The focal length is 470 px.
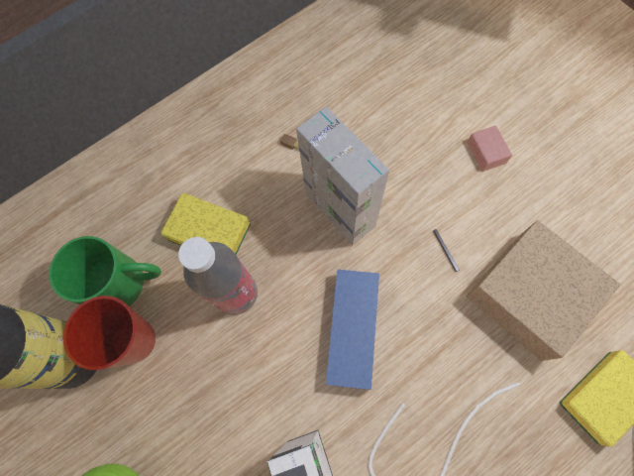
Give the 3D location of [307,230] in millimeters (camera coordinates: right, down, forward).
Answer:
(-12, -10, 618)

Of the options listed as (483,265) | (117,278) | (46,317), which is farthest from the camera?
(483,265)

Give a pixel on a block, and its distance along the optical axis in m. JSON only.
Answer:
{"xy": [489, 148], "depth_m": 0.615}

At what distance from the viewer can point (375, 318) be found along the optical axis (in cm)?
55.2

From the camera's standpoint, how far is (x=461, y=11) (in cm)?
71.8

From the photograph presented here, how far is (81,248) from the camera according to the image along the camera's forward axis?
56.2cm

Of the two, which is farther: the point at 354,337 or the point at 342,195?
the point at 354,337

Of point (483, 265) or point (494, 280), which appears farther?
point (483, 265)

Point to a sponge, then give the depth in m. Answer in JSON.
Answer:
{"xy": [604, 399], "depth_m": 0.514}

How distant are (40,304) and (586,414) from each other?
66.1 cm

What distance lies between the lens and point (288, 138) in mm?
649

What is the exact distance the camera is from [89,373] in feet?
1.834

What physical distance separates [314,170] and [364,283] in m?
0.149

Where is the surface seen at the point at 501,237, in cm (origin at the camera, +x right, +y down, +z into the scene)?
(23.7, -0.1, 60.4)

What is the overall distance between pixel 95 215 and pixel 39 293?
0.120 meters

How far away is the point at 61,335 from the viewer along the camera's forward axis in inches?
19.63

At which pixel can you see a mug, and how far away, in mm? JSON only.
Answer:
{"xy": [93, 271], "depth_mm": 607}

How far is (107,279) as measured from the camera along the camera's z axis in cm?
60.3

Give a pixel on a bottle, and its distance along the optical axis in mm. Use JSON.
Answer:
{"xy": [218, 276], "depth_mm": 452}

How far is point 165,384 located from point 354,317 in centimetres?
23.9

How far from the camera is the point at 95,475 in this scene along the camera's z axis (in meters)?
0.479
